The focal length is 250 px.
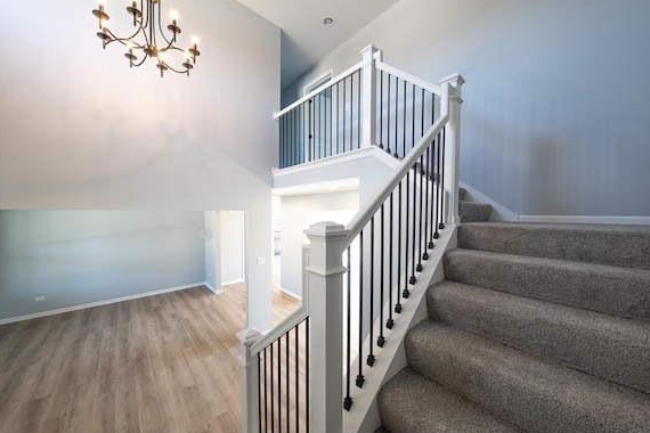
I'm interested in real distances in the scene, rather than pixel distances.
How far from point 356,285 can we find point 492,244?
2.87 meters

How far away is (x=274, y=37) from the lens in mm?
4336

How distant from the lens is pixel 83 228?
17.2ft

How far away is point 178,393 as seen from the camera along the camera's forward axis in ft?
9.54

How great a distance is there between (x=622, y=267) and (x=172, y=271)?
24.7 feet

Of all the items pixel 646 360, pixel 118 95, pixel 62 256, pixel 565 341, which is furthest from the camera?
pixel 62 256

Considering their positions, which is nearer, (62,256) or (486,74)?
(486,74)

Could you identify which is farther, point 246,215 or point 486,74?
point 246,215

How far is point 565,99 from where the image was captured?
7.89 feet

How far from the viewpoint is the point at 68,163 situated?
8.98 ft

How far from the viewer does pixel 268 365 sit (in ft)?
11.8

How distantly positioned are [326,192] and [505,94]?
3051 mm

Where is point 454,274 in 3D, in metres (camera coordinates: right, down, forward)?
(0.86, 0.38, 1.68)

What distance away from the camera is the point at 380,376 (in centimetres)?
125

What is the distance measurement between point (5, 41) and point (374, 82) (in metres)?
3.78

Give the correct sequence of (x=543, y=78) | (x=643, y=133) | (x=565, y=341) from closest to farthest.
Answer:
(x=565, y=341)
(x=643, y=133)
(x=543, y=78)

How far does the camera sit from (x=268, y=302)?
4.28 metres

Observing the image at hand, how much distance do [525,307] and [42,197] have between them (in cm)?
427

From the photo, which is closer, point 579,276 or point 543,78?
point 579,276

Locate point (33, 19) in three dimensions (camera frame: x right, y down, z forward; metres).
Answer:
(-3.08, -2.08, 2.58)

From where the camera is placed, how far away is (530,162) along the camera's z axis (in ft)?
8.55

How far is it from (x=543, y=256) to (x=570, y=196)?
53.7 inches

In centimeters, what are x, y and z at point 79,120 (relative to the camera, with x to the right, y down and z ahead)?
(-280, -110, 278)
